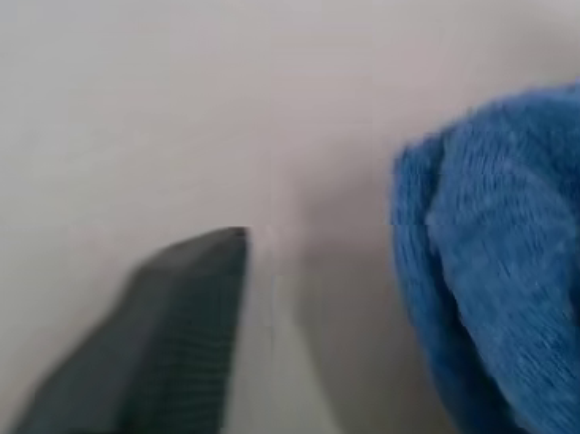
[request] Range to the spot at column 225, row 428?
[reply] ~0.091 metres
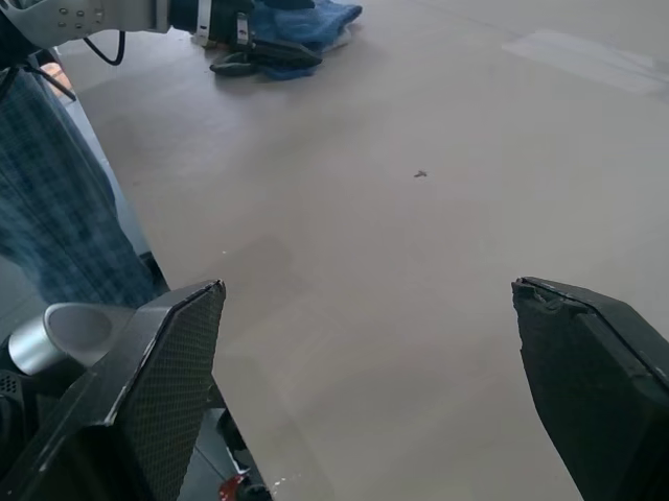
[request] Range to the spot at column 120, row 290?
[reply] ~0.846 metres
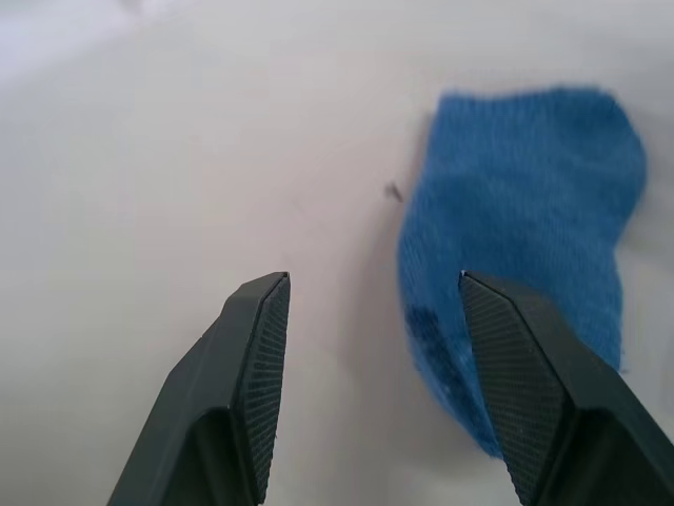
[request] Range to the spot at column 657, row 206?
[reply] ~0.158 metres
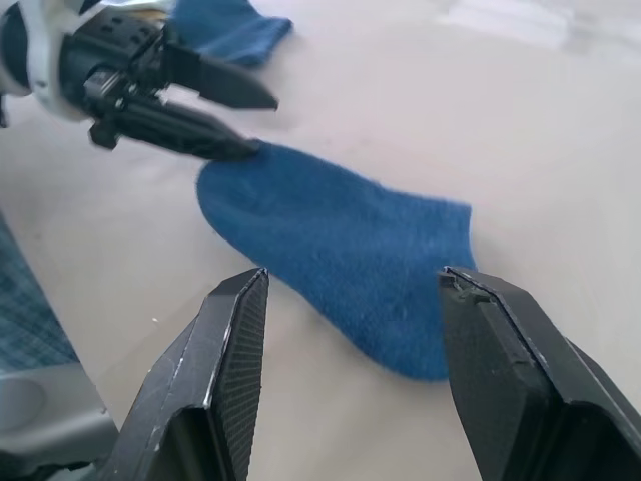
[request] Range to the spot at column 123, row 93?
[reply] ~0.207 metres
